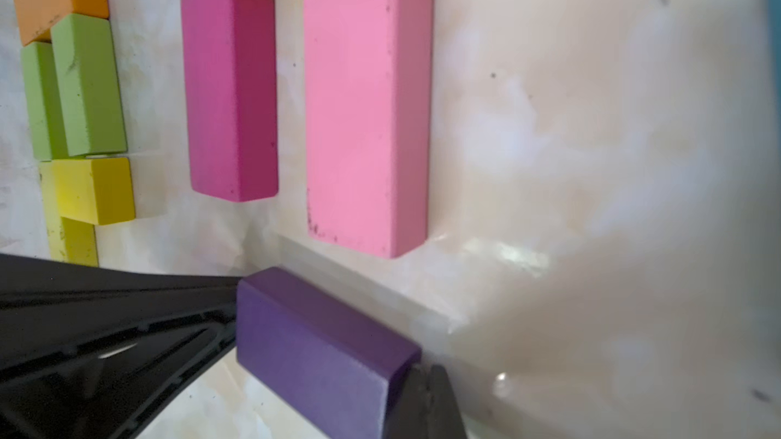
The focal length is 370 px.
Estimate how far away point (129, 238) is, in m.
0.19
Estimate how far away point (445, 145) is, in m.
0.09
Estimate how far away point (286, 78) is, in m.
0.12
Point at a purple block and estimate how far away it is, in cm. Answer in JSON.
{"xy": [325, 357], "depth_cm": 9.3}
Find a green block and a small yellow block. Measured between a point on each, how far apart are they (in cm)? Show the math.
Green block: pixel (81, 36), depth ≈ 17.0 cm
Small yellow block: pixel (92, 182), depth ≈ 17.3 cm
Difference across the image ≈ 6.3 cm
Depth difference = 17.3 - 17.0 = 0.3 cm
Straight-line distance = √(difference across the image² + depth difference²) = √(6.3² + 0.3²) = 6.3 cm
